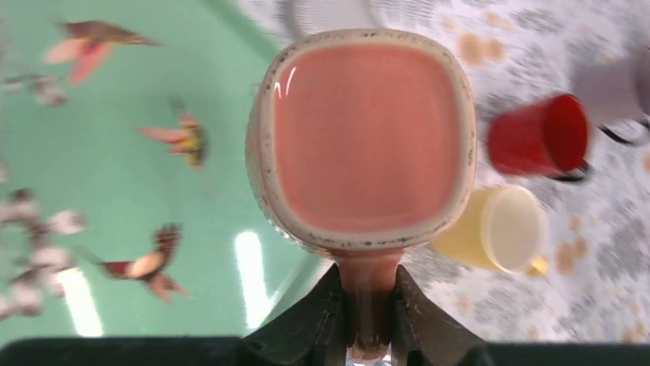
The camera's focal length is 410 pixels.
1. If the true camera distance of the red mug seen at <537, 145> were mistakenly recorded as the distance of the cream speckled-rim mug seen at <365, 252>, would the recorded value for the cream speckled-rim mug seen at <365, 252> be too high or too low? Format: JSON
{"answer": "too high"}
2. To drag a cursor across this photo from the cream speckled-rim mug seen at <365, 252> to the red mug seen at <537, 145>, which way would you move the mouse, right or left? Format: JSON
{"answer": "right"}
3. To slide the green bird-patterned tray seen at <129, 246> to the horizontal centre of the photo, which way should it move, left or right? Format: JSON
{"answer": "right"}
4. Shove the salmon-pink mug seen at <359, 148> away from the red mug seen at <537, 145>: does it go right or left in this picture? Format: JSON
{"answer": "left"}
